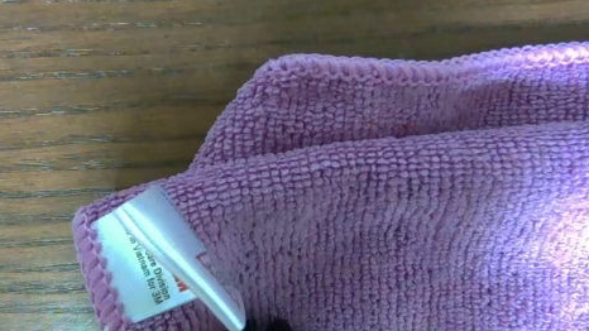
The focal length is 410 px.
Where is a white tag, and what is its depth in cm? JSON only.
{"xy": [152, 293], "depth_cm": 7.9}
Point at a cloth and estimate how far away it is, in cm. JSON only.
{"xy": [416, 198], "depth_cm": 8.3}
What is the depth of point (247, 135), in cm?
8.5
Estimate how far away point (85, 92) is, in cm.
9.3
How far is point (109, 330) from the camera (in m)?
0.077
